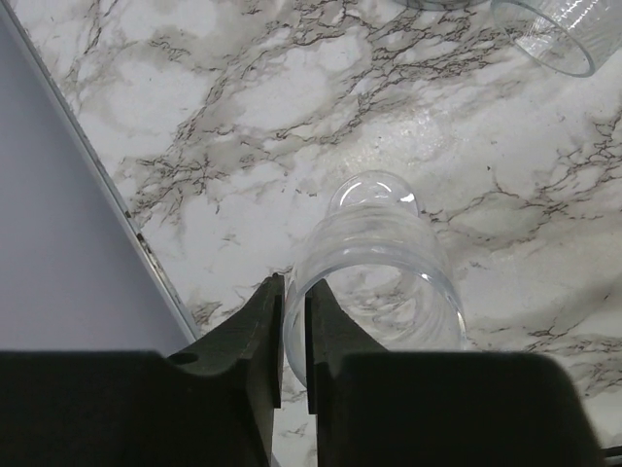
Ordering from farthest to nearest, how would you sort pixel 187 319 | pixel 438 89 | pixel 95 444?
pixel 187 319 → pixel 438 89 → pixel 95 444

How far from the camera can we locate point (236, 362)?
7.2 centimetres

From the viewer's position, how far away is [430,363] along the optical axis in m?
0.034

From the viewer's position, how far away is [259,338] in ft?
0.300

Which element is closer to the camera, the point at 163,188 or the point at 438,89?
the point at 438,89

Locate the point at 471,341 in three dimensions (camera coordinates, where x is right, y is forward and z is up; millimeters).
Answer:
(123, 295, -80)

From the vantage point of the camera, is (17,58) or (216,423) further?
(17,58)

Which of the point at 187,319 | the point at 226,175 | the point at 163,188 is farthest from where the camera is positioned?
the point at 187,319

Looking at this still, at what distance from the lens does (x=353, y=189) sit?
0.973 ft

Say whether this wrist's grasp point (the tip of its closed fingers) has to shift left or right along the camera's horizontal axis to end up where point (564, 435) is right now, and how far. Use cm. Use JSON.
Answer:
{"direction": "right", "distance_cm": 2.6}

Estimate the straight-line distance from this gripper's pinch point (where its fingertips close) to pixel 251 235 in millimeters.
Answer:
194

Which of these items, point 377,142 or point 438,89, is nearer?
point 438,89

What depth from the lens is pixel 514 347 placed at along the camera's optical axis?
0.285 m

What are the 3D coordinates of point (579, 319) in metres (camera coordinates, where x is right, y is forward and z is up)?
(0.188, 0.266, -0.057)

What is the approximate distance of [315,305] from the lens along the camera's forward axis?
0.354ft

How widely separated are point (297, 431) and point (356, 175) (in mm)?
254

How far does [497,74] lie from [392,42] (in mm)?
74

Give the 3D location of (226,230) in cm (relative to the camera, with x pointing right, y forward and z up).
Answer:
(-7.8, 34.2, 0.7)

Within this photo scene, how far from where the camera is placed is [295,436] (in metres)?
0.373

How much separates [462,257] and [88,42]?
0.374 m

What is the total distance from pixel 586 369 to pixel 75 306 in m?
0.421

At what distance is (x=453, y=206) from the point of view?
276mm

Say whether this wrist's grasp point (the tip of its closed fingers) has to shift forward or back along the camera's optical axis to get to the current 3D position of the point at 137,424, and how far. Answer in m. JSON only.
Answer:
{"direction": "back", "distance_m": 0.110}

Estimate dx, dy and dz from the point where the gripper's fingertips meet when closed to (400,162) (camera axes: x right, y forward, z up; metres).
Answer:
(0.071, 0.132, 0.074)

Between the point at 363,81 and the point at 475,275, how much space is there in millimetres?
165

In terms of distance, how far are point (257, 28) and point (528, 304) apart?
0.950ft

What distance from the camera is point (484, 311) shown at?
0.287 meters
